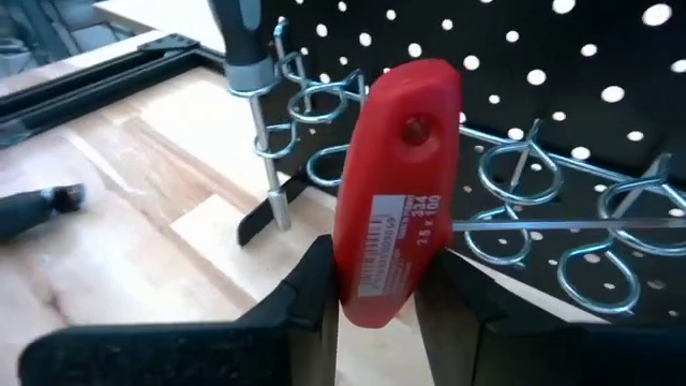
[request] Counting the red T-handle key @ (391, 226) and the handle @ (249, 64), how many lie further right in the image than the handle @ (249, 64): one or none?
[reply] one
[request] Relative to the red T-handle key @ (391, 226), does the handle @ (249, 64) belong to the foreground or the background of the shot?
[reply] the background
[request] A laser rangefinder at the camera fires one pulse that strikes both the handle @ (249, 64) and the red T-handle key @ (391, 226). Does the reflection off the handle @ (249, 64) come back later?
[reply] yes
[request] Moving a pointer leftward across the image, is the handle @ (249, 64) reached after the red T-handle key @ (391, 226)?
[reply] yes
[request] If y increases upward from the bottom of the image, is the y of the red T-handle key @ (391, 226) minus the y of the handle @ (249, 64) negative or positive?
[reply] negative
